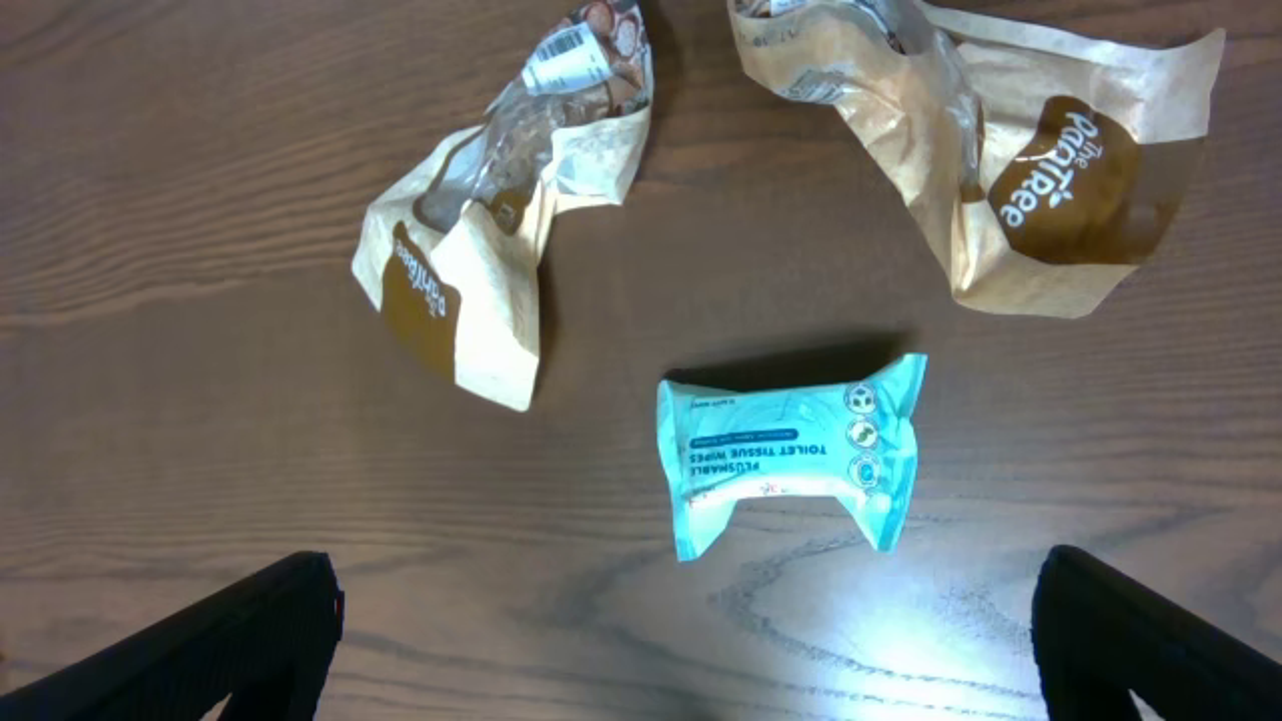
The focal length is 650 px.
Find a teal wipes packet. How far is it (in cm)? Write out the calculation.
Position in the image: (804, 441)
Edges: (662, 463), (917, 452)
Apparent span = sqrt((917 - 662)^2 + (463 - 452)^2) = 255 px
Physical span: about 11.3 cm
Depth = focal length * physical span / apparent span = 650 * 11.3 / 255 = 28.8 cm
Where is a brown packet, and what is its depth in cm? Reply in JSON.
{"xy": [1026, 123], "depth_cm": 25.5}
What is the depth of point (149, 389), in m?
0.453
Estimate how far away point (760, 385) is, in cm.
32.6
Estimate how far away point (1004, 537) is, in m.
0.295
